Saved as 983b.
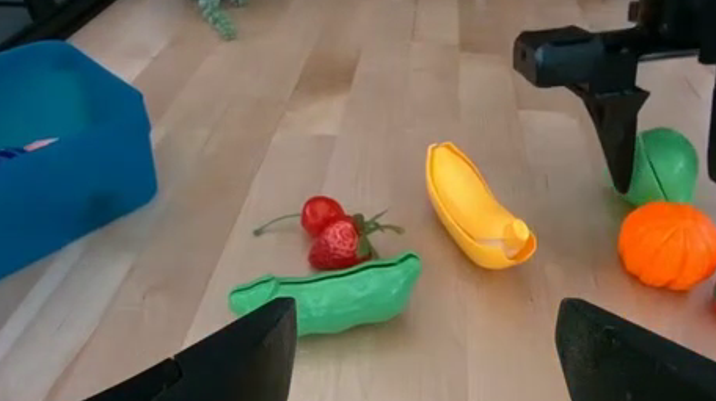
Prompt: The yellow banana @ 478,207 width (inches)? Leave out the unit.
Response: 1.3

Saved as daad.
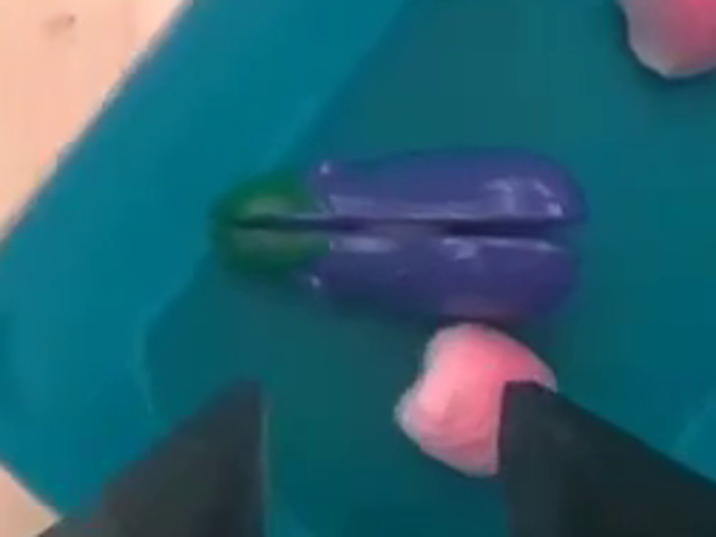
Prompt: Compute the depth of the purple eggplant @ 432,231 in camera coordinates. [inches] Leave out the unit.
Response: 7.1

